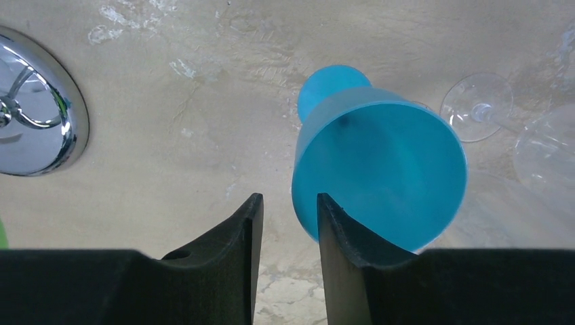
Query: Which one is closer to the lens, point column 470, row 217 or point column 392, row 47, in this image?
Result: Point column 392, row 47
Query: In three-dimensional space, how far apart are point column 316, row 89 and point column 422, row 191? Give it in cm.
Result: Approximately 14.8 cm
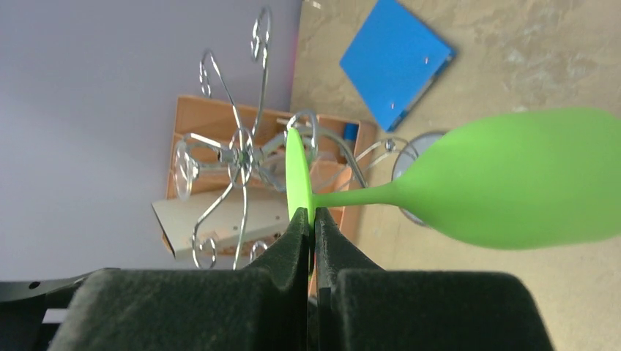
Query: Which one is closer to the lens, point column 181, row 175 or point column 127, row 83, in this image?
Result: Point column 181, row 175
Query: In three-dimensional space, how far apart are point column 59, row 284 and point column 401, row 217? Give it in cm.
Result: Approximately 45.1 cm
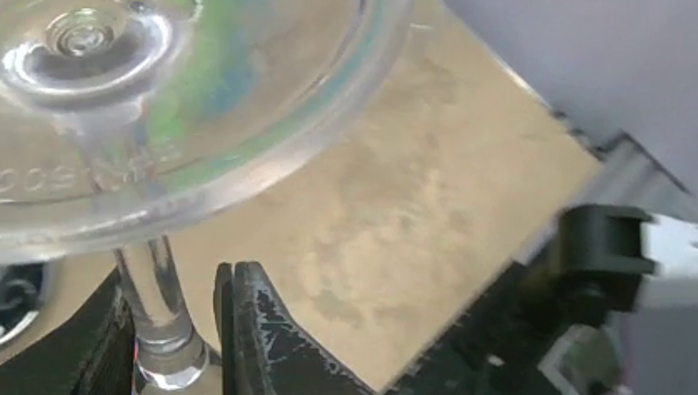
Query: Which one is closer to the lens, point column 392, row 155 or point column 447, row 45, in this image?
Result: Point column 392, row 155
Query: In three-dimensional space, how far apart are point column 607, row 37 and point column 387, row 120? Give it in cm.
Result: Approximately 28.3 cm
